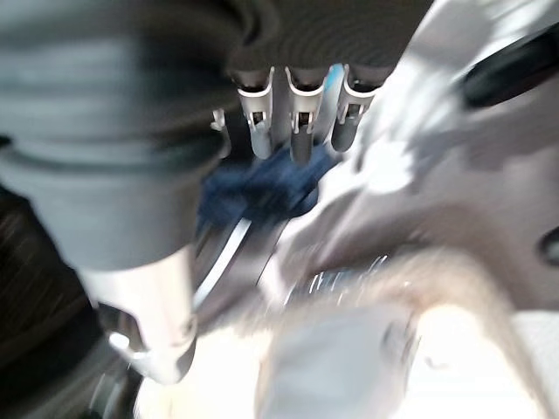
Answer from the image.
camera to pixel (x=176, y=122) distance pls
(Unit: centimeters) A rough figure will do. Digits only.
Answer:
5
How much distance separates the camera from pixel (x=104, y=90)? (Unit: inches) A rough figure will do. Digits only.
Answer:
2
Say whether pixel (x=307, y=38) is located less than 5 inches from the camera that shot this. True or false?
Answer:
true
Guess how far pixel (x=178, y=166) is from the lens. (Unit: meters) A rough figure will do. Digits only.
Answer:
0.06
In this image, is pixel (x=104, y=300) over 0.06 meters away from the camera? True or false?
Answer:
true
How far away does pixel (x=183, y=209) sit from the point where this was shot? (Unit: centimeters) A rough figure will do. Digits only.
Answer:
7
